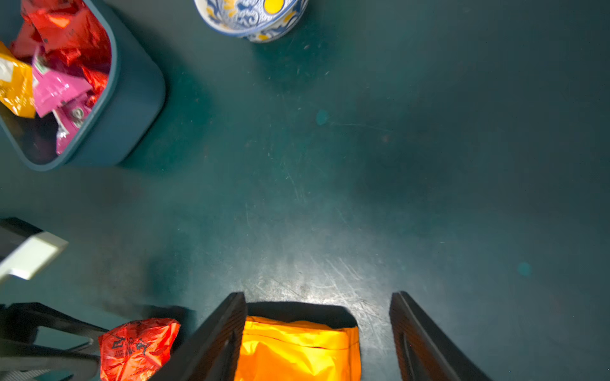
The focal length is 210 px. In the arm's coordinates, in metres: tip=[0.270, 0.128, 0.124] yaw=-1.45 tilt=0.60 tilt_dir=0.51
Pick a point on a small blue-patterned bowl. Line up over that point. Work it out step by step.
Small blue-patterned bowl: pixel (254, 16)
Where the gripper would land: (341, 255)
Offset right in the image ~ -0.091 m
Offset up in the image ~ 0.233 m
Image right, in the arm's axes = (cos(yaw), sin(yaw)) = (cos(-1.45), sin(-1.45)) = (0.121, -0.993)
Image up, in the arm's axes = (-sin(yaw), cos(yaw)) = (0.993, 0.121)
Move = offset right * image right + offset up * image up = -0.091 * (0.121, -0.993) + 0.233 * (0.993, 0.121) = (0.220, 0.119) m
New position = tip + move = (0.270, 0.128) + (0.220, 0.119) = (0.490, 0.247) m
Length of the move = sqrt(0.220**2 + 0.119**2) = 0.250 m
Lined up already (within 0.02 m)? 0.250 >= 0.02, so no
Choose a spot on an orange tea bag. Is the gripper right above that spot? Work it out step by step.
Orange tea bag: pixel (297, 349)
Where the gripper would land: (341, 255)
Offset right in the image ~ -0.037 m
Offset up in the image ~ -0.074 m
Image right, in the arm's axes = (cos(yaw), sin(yaw)) = (cos(-1.45), sin(-1.45)) = (0.121, -0.993)
Image up, in the arm's axes = (-sin(yaw), cos(yaw)) = (0.993, 0.121)
Move = offset right * image right + offset up * image up = -0.037 * (0.121, -0.993) + (-0.074) * (0.993, 0.121) = (-0.078, 0.028) m
New position = tip + move = (0.270, 0.128) + (-0.078, 0.028) = (0.192, 0.156) m
Length of the move = sqrt((-0.078)**2 + 0.028**2) = 0.083 m
Lined up (within 0.02 m)? 0.083 >= 0.02, so no
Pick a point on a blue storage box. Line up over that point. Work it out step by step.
Blue storage box: pixel (132, 99)
Where the gripper would land: (341, 255)
Offset right in the image ~ -0.219 m
Offset up in the image ~ 0.149 m
Image right, in the arm's axes = (cos(yaw), sin(yaw)) = (cos(-1.45), sin(-1.45)) = (0.121, -0.993)
Image up, in the arm's axes = (-sin(yaw), cos(yaw)) = (0.993, 0.121)
Move = offset right * image right + offset up * image up = -0.219 * (0.121, -0.993) + 0.149 * (0.993, 0.121) = (0.121, 0.235) m
New position = tip + move = (0.270, 0.128) + (0.121, 0.235) = (0.391, 0.363) m
Length of the move = sqrt(0.121**2 + 0.235**2) = 0.264 m
Lined up already (within 0.02 m)? 0.264 >= 0.02, so no
